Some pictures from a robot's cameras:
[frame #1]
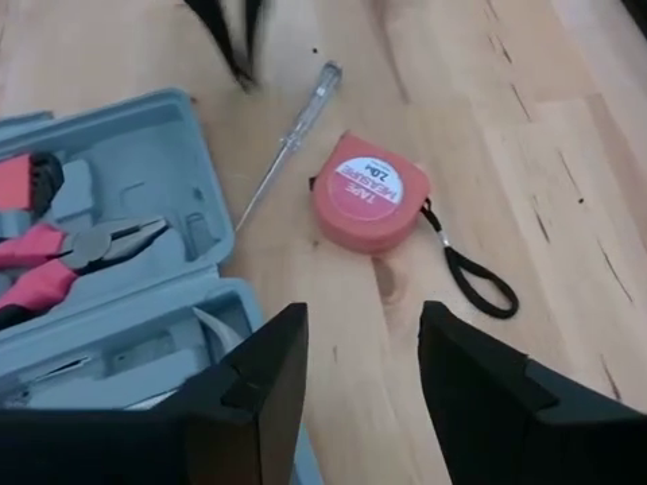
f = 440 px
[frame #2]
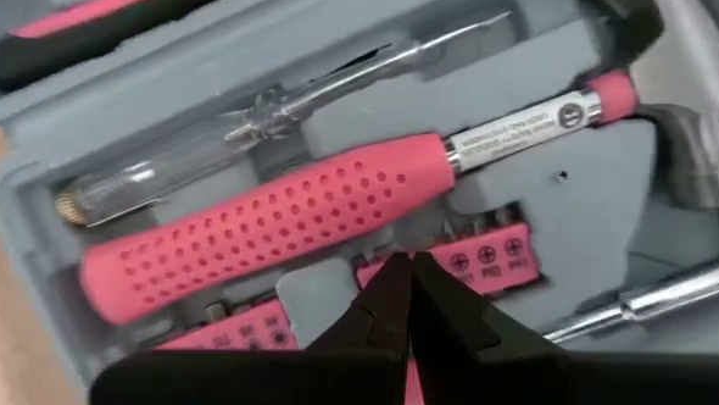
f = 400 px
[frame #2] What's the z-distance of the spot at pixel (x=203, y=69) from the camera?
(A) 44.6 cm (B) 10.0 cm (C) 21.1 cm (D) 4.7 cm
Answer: B
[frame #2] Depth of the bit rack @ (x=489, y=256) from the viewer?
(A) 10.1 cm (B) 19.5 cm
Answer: A
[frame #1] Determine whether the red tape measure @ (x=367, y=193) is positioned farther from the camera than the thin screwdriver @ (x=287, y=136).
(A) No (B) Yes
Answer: A
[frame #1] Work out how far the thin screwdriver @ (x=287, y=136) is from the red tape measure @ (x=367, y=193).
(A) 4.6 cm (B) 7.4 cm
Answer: B
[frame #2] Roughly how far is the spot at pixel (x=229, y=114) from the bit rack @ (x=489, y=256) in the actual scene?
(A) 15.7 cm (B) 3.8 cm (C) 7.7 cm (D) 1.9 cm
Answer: C
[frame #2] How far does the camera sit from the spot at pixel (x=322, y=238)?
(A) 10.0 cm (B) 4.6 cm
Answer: A
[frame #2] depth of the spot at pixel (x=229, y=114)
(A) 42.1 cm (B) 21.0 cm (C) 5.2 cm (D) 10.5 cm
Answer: D
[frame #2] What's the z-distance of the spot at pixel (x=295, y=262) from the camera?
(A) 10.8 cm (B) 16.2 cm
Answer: A
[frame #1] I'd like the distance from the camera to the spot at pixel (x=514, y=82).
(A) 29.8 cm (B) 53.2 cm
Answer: A
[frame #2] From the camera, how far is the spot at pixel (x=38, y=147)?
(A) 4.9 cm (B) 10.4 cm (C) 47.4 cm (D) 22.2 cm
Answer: B
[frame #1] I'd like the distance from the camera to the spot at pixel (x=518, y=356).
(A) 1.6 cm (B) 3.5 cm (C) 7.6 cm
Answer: C
